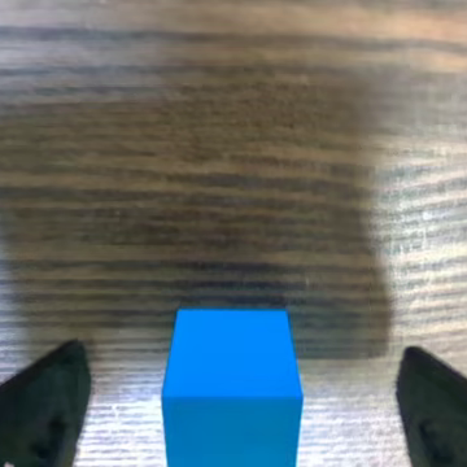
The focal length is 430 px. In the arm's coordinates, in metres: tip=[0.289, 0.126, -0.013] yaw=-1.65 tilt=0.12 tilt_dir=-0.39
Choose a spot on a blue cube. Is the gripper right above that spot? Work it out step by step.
Blue cube: at (232, 353)
Spot straight below the gripper: (243, 368)
Error right in the picture ≈ -0.003 m
Error up in the picture ≈ 0.012 m
Picture right, in the arm's axes = (cos(yaw), sin(yaw)) = (cos(-1.65), sin(-1.65)) = (-0.079, -0.997)
Picture up, in the arm's axes = (-sin(yaw), cos(yaw)) = (0.997, -0.079)
Move = error right × picture right + error up × picture up = -0.003 × (-0.079, -0.997) + 0.012 × (0.997, -0.079) = (0.012, 0.002) m
Target = tip + move = (0.289, 0.126) + (0.012, 0.002) = (0.301, 0.128) m
Distance to move = √(0.012² + 0.002²) = 0.012 m
Lined up (within 0.02 m)? 0.012 < 0.02, so yes
